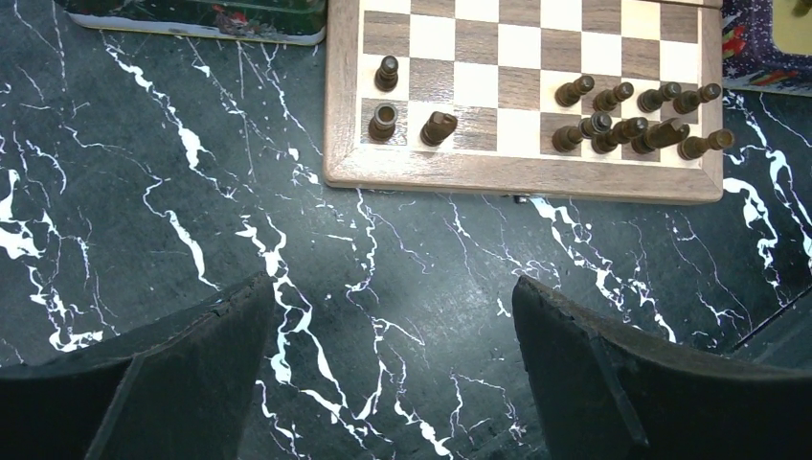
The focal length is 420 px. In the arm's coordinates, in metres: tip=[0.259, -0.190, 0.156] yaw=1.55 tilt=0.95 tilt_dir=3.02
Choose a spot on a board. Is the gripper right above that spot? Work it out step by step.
Board: pixel (522, 176)
Spot straight below the gripper: (365, 273)
Offset right in the picture ≈ 0.104 m
Offset up in the picture ≈ 0.065 m
Picture right, in the arm's axes = (cos(yaw), sin(yaw)) = (cos(1.55), sin(1.55)) = (0.021, 1.000)
Picture up, in the arm's axes = (-sin(yaw), cos(yaw)) = (-1.000, 0.021)
Move = offset right × picture right + offset up × picture up = 0.104 × (0.021, 1.000) + 0.065 × (-1.000, 0.021) = (-0.063, 0.105) m
Target = tip + move = (0.259, -0.190) + (-0.063, 0.105) = (0.196, -0.085) m
Distance to move = √((-0.063)² + 0.105²) = 0.122 m
Lined up (within 0.02 m)? 0.122 ≥ 0.02, so no
